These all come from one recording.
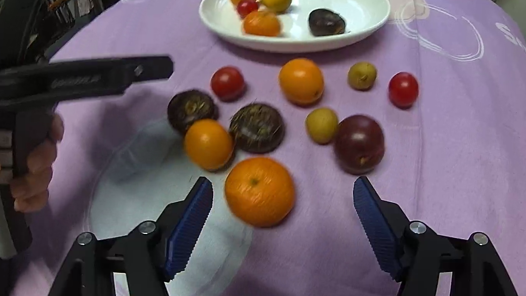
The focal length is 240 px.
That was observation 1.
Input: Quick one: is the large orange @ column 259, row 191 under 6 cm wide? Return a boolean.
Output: true
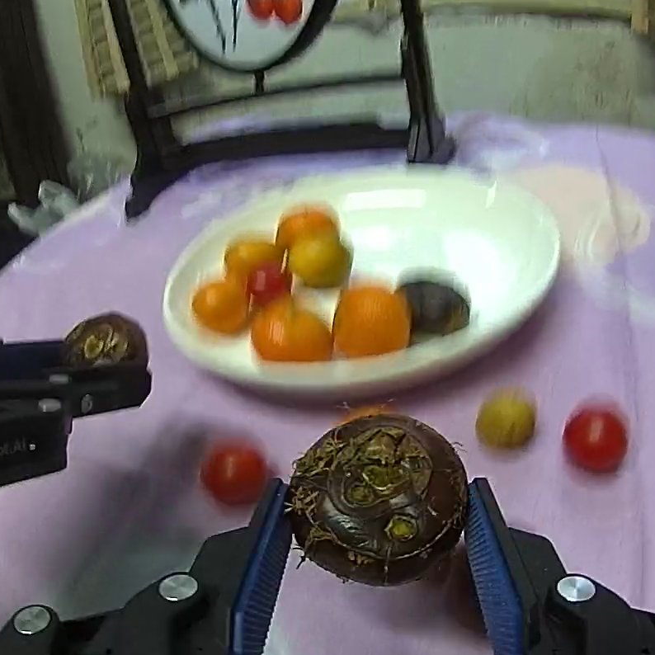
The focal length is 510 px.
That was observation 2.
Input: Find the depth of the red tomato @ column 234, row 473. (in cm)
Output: 21.1
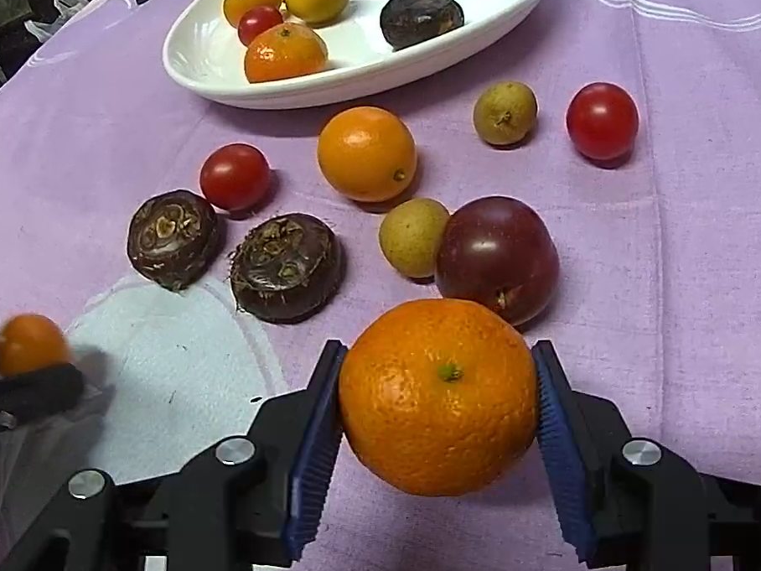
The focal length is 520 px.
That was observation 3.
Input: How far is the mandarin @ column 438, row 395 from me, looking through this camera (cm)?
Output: 9.4
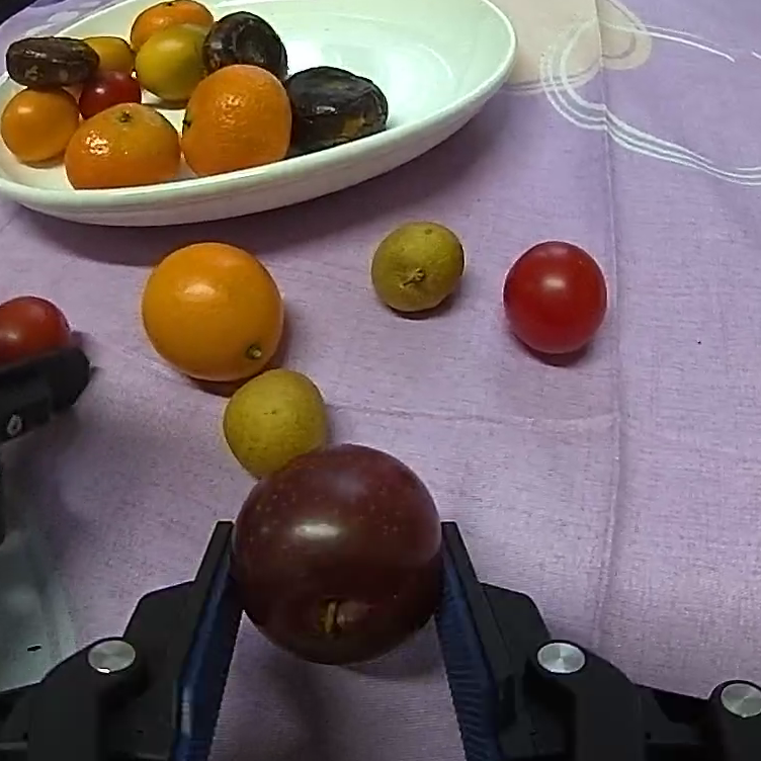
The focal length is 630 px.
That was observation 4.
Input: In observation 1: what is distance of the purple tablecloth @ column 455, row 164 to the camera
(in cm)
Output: 15.7
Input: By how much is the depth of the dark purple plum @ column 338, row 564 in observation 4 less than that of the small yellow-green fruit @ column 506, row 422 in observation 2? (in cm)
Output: 12.0
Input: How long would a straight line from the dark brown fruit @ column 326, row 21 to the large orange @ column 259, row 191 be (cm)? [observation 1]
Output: 19.6
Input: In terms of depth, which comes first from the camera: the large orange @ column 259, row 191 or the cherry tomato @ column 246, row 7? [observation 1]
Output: large orange
